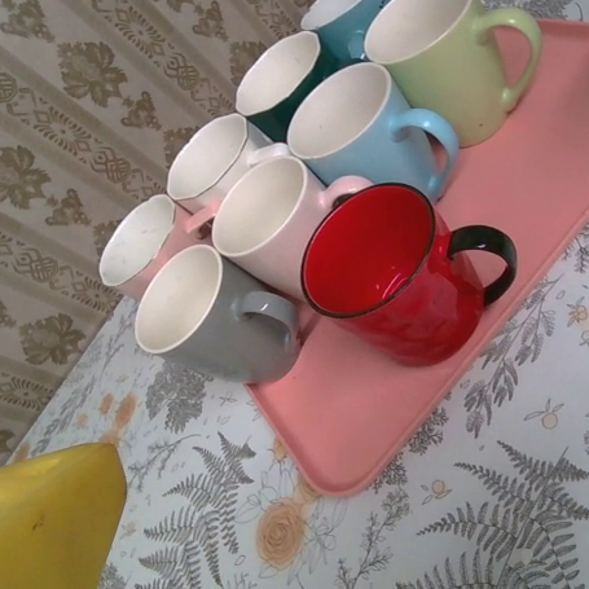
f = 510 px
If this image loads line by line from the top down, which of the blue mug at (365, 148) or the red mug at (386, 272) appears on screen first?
The blue mug.
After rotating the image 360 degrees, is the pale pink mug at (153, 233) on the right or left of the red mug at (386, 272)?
Left.
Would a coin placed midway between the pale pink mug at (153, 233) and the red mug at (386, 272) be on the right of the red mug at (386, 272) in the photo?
No.
